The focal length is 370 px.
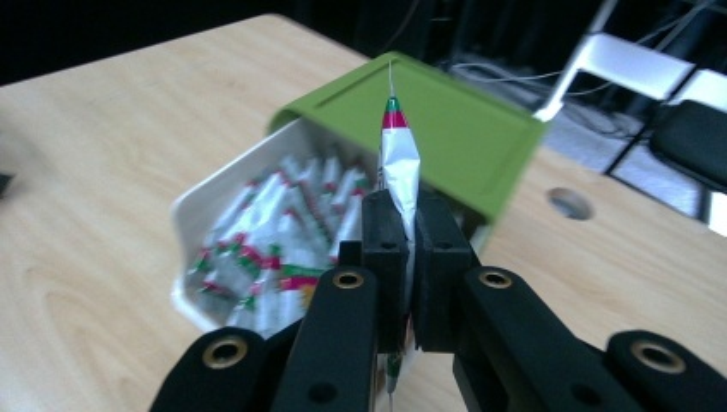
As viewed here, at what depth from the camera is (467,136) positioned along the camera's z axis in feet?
0.789

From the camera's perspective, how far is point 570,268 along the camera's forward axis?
343 millimetres

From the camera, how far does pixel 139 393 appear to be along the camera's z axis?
0.222 m

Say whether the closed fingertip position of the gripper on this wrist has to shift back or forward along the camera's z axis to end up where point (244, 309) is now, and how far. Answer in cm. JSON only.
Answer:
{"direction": "forward", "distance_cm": 7.7}

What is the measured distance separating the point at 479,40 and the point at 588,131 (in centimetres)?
74.8

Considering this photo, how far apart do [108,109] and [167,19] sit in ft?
1.880

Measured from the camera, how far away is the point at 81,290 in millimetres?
259

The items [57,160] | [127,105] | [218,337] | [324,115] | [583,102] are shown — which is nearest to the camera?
[218,337]

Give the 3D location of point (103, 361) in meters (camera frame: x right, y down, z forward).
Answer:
(-0.162, 0.097, 0.231)

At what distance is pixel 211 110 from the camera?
0.425 meters

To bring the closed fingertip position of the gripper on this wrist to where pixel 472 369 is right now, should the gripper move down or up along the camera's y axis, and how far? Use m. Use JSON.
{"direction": "down", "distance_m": 0.026}

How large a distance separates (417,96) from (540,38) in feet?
6.351

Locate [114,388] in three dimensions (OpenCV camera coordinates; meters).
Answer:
(-0.149, 0.110, 0.222)

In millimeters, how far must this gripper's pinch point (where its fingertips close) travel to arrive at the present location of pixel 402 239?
29

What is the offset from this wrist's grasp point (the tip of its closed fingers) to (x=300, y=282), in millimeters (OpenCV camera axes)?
(-42, 34, 85)

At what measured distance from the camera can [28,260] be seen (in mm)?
269

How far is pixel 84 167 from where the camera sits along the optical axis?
1.110 feet

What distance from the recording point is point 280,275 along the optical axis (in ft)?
0.642

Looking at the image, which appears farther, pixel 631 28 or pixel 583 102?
pixel 583 102

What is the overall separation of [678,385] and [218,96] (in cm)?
47.8

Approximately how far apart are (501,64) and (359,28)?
0.804 metres

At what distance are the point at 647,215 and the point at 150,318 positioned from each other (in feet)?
1.623

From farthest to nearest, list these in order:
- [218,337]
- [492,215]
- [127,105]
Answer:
1. [127,105]
2. [492,215]
3. [218,337]

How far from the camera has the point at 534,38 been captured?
1.856m

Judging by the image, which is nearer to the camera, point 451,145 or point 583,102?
point 451,145

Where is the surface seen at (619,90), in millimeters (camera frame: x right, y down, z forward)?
(1252, -563, 1803)

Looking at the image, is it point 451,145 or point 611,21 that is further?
point 611,21
